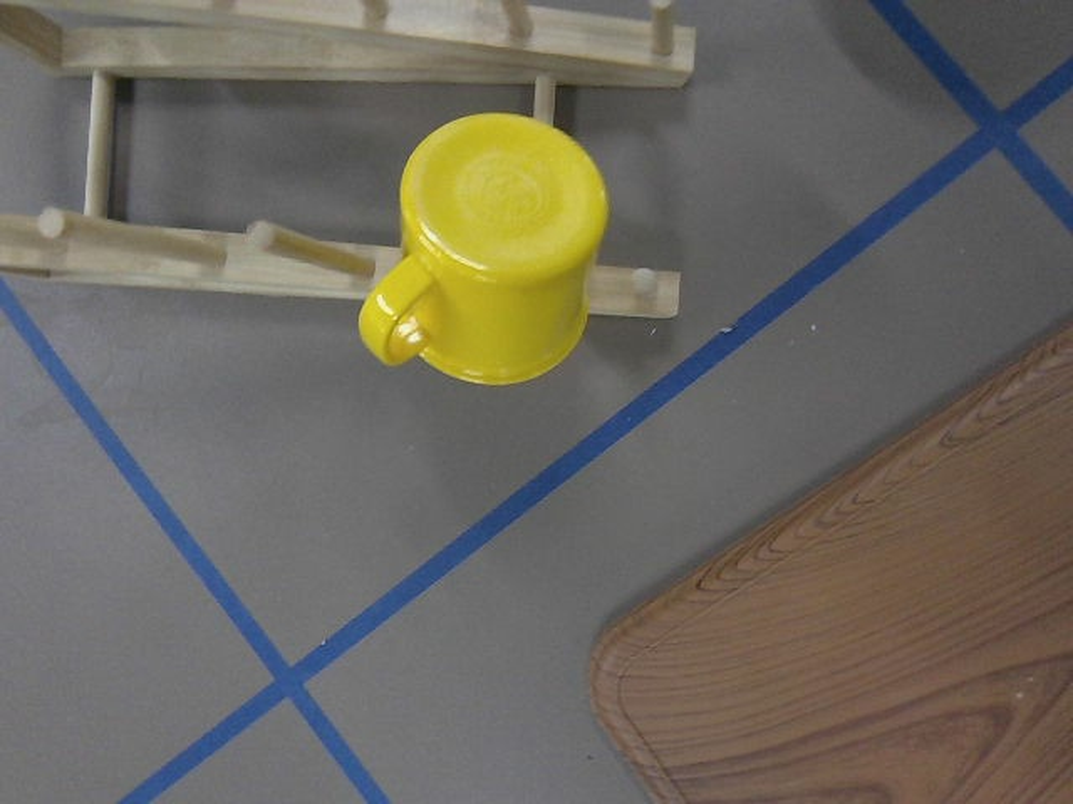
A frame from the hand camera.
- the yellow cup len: 3.7 inches
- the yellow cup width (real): 2.3 inches
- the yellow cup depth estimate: 9.5 inches
